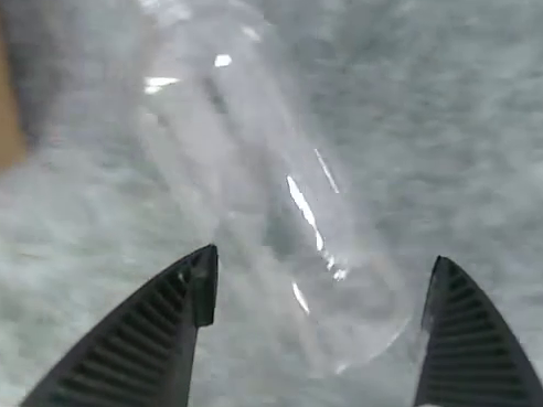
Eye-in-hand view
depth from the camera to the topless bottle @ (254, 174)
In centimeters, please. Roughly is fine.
It's roughly 15 cm from the lens.
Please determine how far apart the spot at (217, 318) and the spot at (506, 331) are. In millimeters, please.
I'd say 89 mm.
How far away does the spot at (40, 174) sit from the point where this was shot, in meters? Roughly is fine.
About 0.15 m from the camera.
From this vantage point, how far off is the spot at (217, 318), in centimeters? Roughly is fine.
Looks like 16 cm.
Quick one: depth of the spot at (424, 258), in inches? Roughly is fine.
Looks like 6 in.
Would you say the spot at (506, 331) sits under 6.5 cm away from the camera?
No
